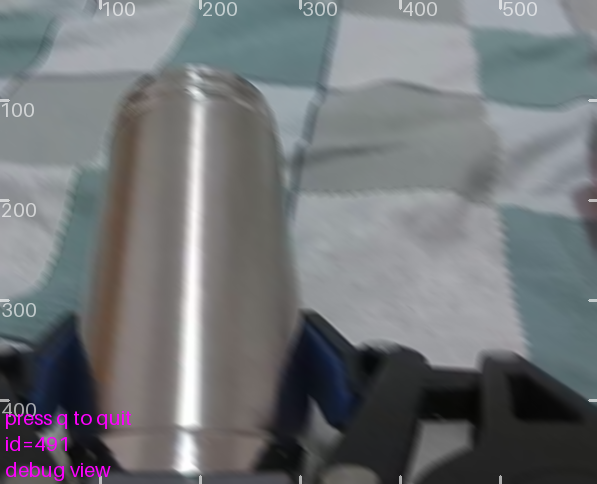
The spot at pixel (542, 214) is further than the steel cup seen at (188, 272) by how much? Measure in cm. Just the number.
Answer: 11.4
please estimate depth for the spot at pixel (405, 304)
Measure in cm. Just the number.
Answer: 20.3
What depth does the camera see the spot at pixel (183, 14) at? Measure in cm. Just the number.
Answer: 35.6
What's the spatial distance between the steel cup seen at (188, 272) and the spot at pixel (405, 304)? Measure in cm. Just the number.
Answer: 10.6
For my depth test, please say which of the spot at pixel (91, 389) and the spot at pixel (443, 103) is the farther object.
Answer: spot at pixel (443, 103)
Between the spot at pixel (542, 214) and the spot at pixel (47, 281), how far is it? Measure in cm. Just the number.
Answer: 21.7
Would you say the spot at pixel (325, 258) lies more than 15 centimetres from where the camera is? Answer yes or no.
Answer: Yes.
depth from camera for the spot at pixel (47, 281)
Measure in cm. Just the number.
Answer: 20.1
